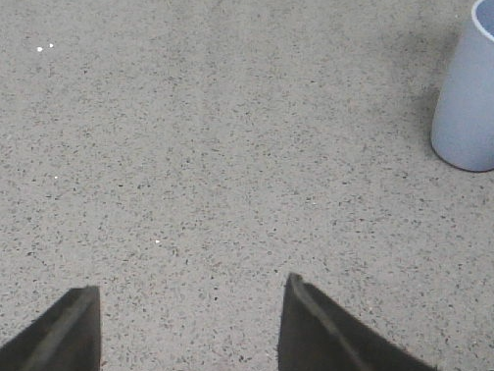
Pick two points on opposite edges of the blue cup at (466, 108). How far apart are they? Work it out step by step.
Physical size ≈ 10.6 cm
Endpoints: (466, 22), (466, 170)
Apparent size = 170 − 22 = 148 px
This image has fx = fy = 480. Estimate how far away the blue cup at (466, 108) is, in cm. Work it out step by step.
Depth = focal length × physical size ÷ apparent size = 480 × 10.6 ÷ 148 = 34.4 cm
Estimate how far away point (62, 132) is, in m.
0.390
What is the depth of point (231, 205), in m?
0.342
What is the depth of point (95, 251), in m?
0.320
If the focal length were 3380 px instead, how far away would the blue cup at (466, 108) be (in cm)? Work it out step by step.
Depth = focal length × physical size ÷ apparent size = 3380 × 10.6 ÷ 148 = 242.1 cm
